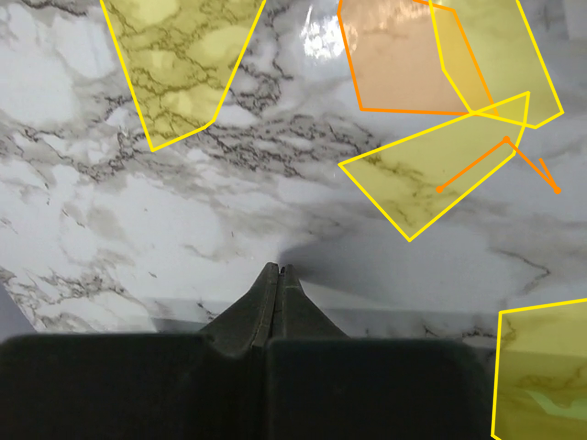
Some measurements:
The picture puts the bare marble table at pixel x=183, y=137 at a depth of 14.3 cm.
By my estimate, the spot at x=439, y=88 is 9.5 cm from the camera.
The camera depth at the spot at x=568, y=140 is 8.9 cm.
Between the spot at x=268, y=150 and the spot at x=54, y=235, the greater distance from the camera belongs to the spot at x=54, y=235.
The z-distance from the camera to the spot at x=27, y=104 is 17.5 cm.
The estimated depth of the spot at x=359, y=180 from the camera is 11.9 cm.
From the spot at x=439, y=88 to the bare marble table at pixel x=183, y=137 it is 9.6 cm.
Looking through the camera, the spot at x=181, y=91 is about 13.2 cm away.
